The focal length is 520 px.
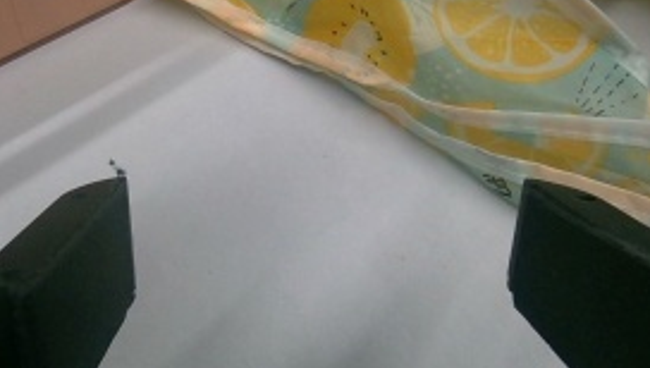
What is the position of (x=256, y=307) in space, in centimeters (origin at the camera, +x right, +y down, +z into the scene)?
(-1.8, 3.3, 13.7)

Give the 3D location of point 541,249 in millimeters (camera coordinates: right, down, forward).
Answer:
(37, 11, 92)

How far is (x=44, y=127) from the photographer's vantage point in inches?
6.06

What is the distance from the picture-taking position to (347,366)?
13.4 centimetres

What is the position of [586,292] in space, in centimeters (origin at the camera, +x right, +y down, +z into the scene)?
(4.0, 1.7, 8.3)

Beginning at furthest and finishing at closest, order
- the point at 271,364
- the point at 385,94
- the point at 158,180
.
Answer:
the point at 385,94 > the point at 158,180 > the point at 271,364

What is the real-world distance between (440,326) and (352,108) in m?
0.078

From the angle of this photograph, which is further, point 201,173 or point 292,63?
point 292,63

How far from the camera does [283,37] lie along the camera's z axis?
0.189 meters

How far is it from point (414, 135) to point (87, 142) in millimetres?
107

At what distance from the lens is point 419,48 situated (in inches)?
6.86

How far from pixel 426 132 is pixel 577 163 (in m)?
0.046

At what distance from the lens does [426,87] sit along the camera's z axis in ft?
0.578

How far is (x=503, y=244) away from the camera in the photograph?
6.42 inches

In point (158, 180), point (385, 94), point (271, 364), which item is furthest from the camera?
point (385, 94)

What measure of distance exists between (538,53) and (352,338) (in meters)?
0.104

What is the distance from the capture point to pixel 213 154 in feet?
0.528

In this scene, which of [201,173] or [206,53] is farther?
[206,53]

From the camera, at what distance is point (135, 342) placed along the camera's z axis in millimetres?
126

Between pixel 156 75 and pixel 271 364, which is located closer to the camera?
pixel 271 364

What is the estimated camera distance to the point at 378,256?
0.152m

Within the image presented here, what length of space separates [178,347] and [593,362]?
9.0 cm

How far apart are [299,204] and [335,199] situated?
0.011m
